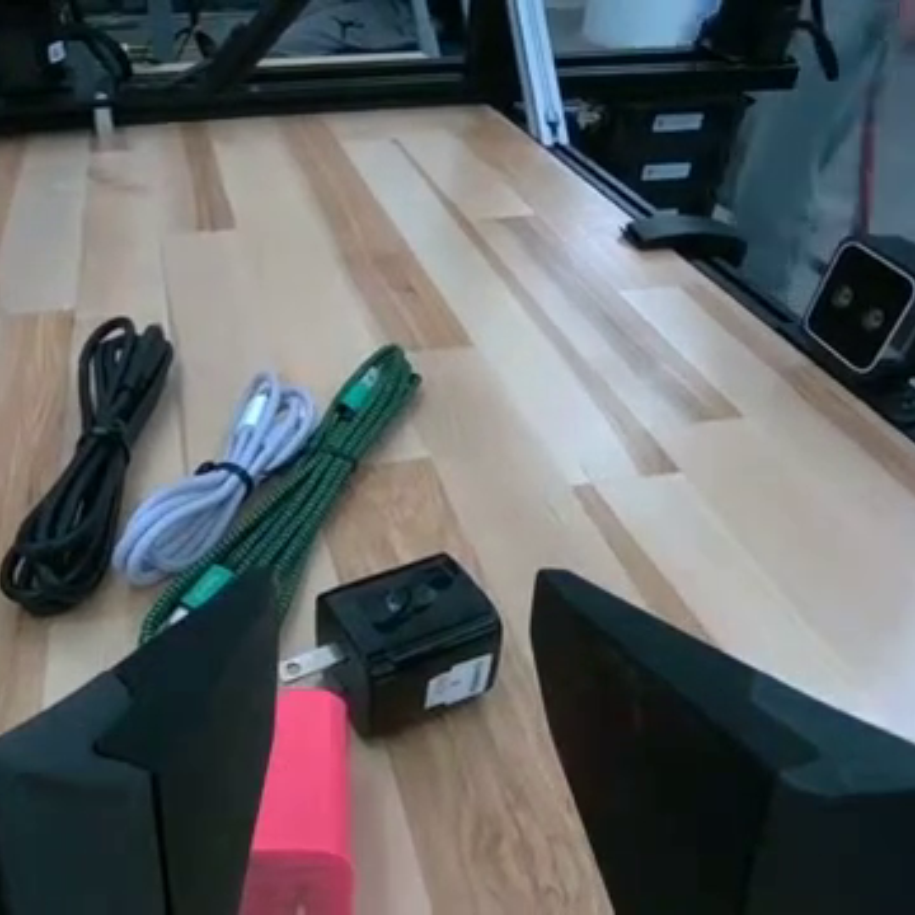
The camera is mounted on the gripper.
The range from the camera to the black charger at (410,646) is 20 cm.
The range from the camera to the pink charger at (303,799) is 17 cm.
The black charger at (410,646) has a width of 5 cm.
